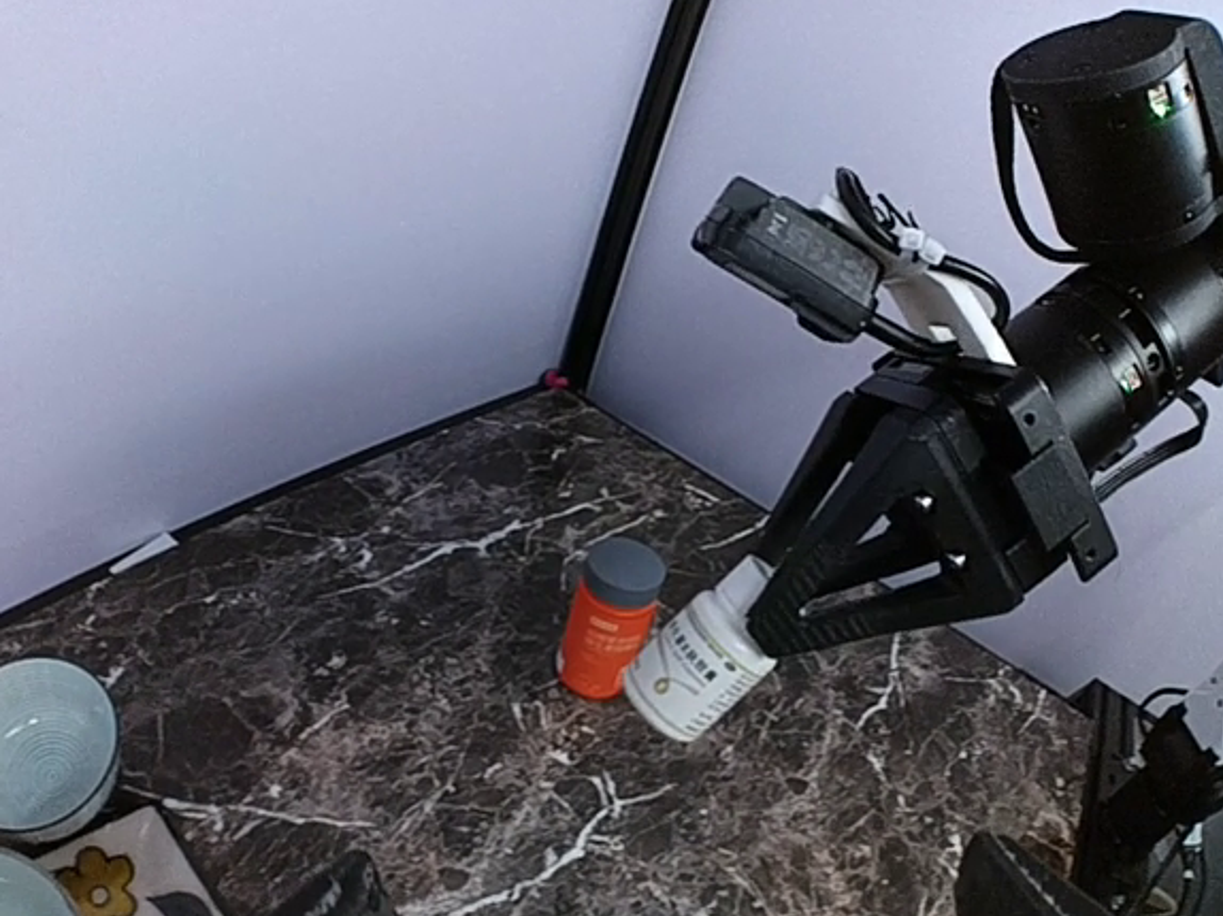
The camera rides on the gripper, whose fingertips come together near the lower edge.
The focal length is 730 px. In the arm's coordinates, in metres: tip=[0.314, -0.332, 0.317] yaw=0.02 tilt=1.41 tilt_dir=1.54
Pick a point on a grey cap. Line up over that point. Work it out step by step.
Grey cap: pixel (623, 571)
Spot straight below the gripper: below the picture
Error right in the picture ≈ 0.028 m
Error up in the picture ≈ 0.308 m
Picture right, in the arm's axes = (cos(yaw), sin(yaw)) = (cos(0.02), sin(0.02)) = (1.000, 0.020)
Picture up, in the arm's axes = (-sin(yaw), cos(yaw)) = (-0.020, 1.000)
Move = error right * picture right + error up * picture up = 0.028 * (1.000, 0.020) + 0.308 * (-0.020, 1.000) = (0.022, 0.309) m
New position = tip + move = (0.314, -0.332) + (0.022, 0.309) = (0.336, -0.023) m
Distance to move = sqrt(0.022^2 + 0.309^2) = 0.310 m
Lined up before the move (within 0.02 m)? 0.310 >= 0.02, so no
